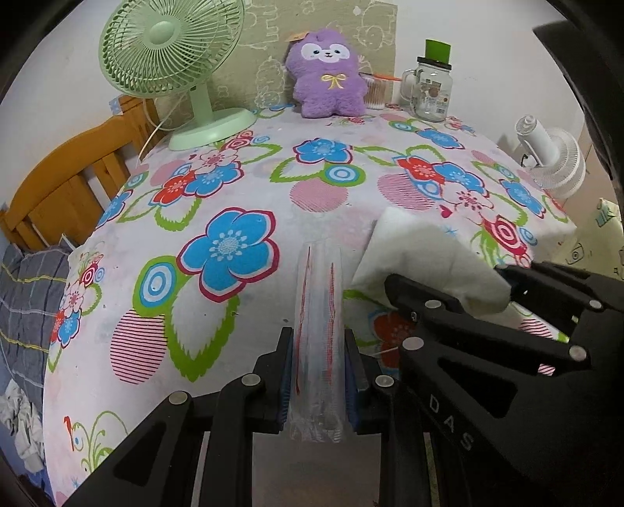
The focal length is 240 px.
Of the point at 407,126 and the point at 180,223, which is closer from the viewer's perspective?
the point at 180,223

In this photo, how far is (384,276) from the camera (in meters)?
0.13

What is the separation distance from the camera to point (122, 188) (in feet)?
0.89

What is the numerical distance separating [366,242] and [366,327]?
0.221 feet

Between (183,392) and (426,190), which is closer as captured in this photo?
(183,392)

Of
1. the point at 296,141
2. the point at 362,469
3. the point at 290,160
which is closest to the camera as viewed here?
the point at 362,469

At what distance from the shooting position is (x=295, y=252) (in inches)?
6.76

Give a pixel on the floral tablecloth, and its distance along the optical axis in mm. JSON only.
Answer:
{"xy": [234, 183], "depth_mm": 234}

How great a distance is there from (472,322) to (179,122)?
61.7 centimetres

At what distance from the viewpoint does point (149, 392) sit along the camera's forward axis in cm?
11.0

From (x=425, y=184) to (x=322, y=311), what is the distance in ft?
0.65

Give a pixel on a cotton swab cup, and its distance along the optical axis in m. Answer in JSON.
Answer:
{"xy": [376, 92], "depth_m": 0.377}

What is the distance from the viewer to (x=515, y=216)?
0.648 ft

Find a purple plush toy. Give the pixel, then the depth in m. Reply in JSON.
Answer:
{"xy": [327, 74], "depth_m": 0.309}

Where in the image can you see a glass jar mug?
[431, 88]

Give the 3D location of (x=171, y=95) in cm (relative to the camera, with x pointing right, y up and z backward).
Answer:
(-31.8, 39.1, -34.9)

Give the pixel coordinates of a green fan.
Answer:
(171, 58)

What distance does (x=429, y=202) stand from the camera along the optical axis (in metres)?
0.20

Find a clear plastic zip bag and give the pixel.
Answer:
(318, 312)

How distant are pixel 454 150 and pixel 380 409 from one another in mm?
375

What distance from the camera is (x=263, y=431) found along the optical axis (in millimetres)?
64

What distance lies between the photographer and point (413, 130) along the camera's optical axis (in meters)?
0.33

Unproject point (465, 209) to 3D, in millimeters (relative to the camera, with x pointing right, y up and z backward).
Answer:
(150, 63, -200)
